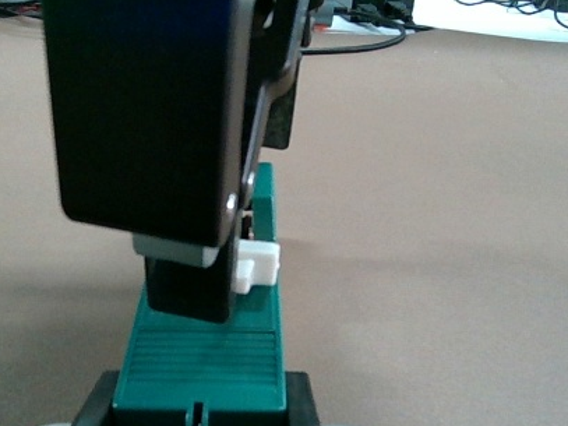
Question: Taking the surface at (x=339, y=423) as the reference, how far behind it is the surface at (x=23, y=299) in depth?
Answer: approximately 39 mm

Question: What's nearer the camera in this picture, the switch seen at (x=201, y=349) or the surface at (x=486, y=409)?
Answer: the switch seen at (x=201, y=349)

Question: Which one is closer up, the surface at (x=371, y=421) or the surface at (x=4, y=7)?
Answer: the surface at (x=371, y=421)

Question: which is deeper the surface at (x=489, y=162) or the surface at (x=288, y=211)
Answer: the surface at (x=489, y=162)

